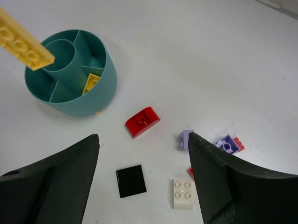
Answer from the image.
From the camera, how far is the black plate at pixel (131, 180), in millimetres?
The black plate at pixel (131, 180) sits about 327 mm away.
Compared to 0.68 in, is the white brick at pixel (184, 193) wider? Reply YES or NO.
YES
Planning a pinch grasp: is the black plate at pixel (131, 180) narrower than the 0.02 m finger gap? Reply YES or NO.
NO
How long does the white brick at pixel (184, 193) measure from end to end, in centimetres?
About 5 cm, I think.
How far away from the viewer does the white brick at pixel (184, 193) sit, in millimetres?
296 mm or so.
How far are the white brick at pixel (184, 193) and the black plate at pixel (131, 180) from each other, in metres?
My estimate is 0.09 m.
